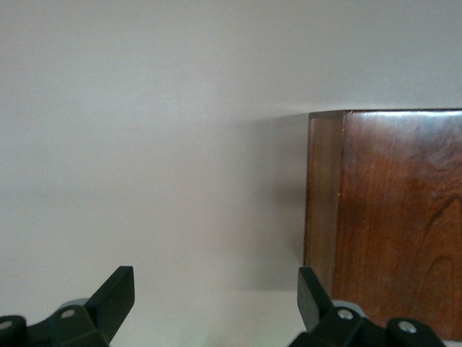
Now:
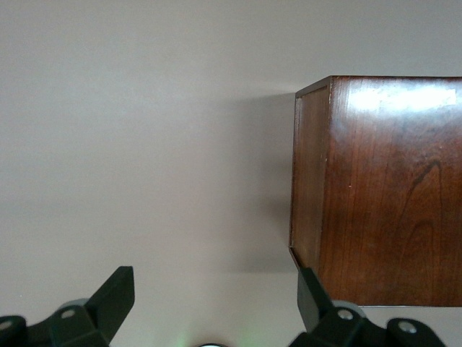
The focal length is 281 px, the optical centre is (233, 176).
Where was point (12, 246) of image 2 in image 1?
[35, 263]
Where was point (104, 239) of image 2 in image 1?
[120, 257]
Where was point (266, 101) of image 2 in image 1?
[279, 122]
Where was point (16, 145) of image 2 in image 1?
[37, 168]
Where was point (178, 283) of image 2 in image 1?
[193, 300]
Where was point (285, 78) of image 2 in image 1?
[298, 98]
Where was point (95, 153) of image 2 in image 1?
[110, 175]
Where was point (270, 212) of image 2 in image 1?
[283, 232]
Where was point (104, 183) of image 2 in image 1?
[119, 204]
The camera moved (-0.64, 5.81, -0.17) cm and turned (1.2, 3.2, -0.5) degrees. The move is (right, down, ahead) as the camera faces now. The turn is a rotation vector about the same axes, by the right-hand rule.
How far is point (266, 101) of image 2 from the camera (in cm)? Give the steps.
Match in image 1: (279, 122)
Lens distortion: small
Corrected for the turn = (279, 122) rotated by (-1.2, -3.2, 0.5) degrees = (263, 129)
Shift in y = 129 - 101 = 28 px
Pixels from centre = 129 - 176 = -47 px
Depth = (focal length × move down - pixels from centre × move ahead) / shift = (281 × 5.81 - (-47) × (-0.17)) / 28 = (1632.61 - 7.99) / 28 = 1624.62 / 28 = 58.0 cm
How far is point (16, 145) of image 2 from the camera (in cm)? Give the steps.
Match in image 1: (37, 168)
Lens distortion: small
Corrected for the turn = (37, 168) rotated by (-1.2, -3.2, 0.5) degrees = (13, 172)
Shift in y = 172 - 145 = 27 px
Pixels from centre = 172 - 176 = -4 px
Depth = (focal length × move down - pixels from centre × move ahead) / shift = (281 × 5.81 - (-4) × (-0.17)) / 27 = (1632.61 - 0.68) / 27 = 1631.93 / 27 = 60.4 cm
